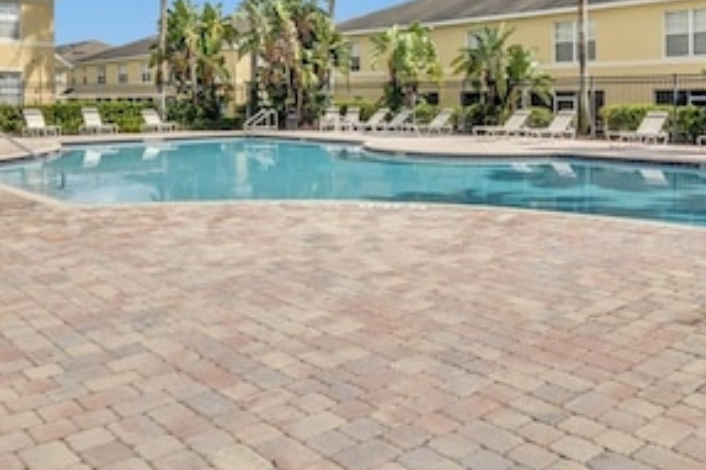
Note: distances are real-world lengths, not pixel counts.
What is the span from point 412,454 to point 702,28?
28.1 metres

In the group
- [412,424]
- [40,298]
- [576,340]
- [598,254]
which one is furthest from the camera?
[598,254]

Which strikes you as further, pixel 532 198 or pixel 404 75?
pixel 404 75

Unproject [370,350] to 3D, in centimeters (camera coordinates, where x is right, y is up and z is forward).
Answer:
(12, -71, 516)

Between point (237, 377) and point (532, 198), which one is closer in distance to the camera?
point (237, 377)

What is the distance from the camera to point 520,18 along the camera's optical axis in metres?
32.9

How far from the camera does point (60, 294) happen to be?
669cm

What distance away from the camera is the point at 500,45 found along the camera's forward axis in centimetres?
2936

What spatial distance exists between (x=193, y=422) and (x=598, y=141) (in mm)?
23633

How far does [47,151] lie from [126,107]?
39.9 feet

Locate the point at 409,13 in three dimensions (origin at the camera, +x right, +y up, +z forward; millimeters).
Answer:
(3040, 11888, 40484)

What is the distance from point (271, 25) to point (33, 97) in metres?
14.4

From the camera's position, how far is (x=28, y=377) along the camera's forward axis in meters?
4.80

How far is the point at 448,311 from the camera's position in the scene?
6009 millimetres

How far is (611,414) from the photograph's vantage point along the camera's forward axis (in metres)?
4.13

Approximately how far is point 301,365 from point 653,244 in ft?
15.9

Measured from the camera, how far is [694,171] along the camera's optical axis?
59.8 feet

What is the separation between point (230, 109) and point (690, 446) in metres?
33.9

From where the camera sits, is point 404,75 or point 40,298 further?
point 404,75

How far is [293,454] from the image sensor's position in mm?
3787

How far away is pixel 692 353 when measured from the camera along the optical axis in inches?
196

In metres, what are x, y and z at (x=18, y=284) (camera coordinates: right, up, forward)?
(-2.90, -0.39, 7.03)

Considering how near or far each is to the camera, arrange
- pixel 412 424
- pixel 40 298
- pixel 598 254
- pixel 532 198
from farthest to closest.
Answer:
pixel 532 198
pixel 598 254
pixel 40 298
pixel 412 424
